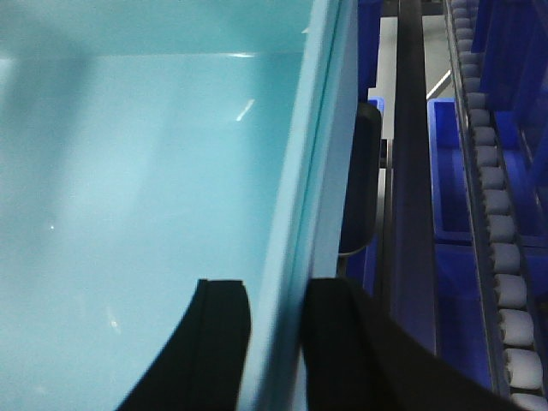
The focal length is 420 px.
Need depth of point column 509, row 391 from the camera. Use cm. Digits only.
32.8
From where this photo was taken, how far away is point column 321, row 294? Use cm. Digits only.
10.6
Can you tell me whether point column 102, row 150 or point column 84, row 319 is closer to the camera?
point column 84, row 319
